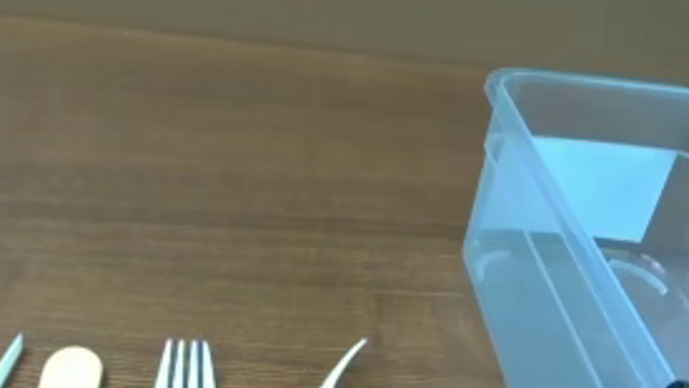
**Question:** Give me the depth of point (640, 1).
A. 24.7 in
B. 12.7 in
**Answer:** A. 24.7 in

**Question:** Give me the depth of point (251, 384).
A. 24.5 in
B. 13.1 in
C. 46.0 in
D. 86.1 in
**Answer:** B. 13.1 in

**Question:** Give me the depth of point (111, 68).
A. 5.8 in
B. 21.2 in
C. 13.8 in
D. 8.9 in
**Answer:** B. 21.2 in

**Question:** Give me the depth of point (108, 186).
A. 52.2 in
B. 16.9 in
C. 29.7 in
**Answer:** B. 16.9 in

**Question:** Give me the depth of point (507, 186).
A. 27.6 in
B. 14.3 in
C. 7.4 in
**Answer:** B. 14.3 in

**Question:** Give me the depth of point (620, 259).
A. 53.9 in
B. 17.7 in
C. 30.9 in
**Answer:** B. 17.7 in

